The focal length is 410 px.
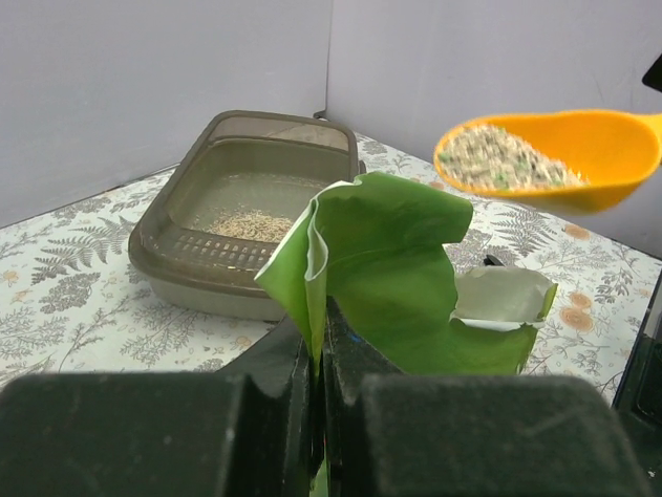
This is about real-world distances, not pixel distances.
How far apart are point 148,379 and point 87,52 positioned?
687 mm

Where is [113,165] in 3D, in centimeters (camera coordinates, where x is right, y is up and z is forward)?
(-35.9, 13.8, 67.0)

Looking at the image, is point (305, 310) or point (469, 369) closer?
point (305, 310)

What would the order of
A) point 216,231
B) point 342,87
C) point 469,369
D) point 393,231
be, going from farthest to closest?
point 342,87 → point 216,231 → point 469,369 → point 393,231

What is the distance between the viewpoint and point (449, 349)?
0.192 meters

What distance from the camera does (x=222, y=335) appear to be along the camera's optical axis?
17.45 inches

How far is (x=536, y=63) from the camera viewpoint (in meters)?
0.674

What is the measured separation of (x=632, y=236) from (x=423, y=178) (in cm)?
35.9

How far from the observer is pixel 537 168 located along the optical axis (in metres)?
0.191

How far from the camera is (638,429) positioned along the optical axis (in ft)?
1.315

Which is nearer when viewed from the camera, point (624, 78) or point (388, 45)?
point (624, 78)

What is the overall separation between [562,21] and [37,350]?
0.820m

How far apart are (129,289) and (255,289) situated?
0.597 feet

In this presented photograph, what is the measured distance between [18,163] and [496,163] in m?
0.639

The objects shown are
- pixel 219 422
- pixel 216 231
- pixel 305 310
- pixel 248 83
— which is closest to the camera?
pixel 219 422

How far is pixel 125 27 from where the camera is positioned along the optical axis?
0.589 meters

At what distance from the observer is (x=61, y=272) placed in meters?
0.494

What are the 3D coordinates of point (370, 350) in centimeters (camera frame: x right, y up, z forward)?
(0.9, -2.3, 9.2)

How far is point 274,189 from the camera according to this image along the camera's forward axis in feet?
2.240

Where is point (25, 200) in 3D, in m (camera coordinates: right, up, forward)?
(-0.449, 0.070, 0.590)

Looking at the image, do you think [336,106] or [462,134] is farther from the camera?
[336,106]

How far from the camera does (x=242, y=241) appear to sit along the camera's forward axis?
17.75 inches

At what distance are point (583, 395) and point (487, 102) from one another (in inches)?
31.99
